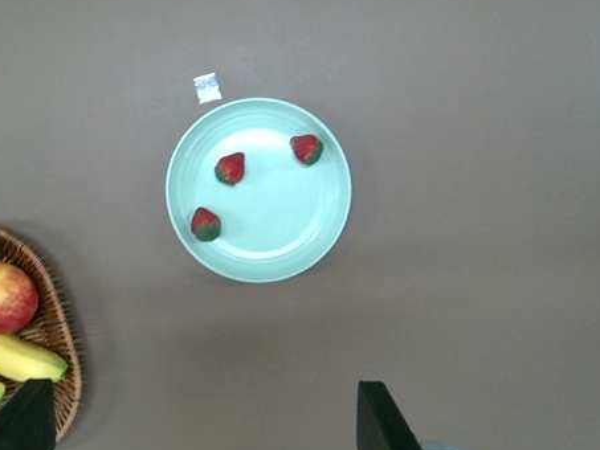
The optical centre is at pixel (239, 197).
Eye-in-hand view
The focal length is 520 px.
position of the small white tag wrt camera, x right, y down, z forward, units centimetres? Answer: (-3.4, -12.0, 56.4)
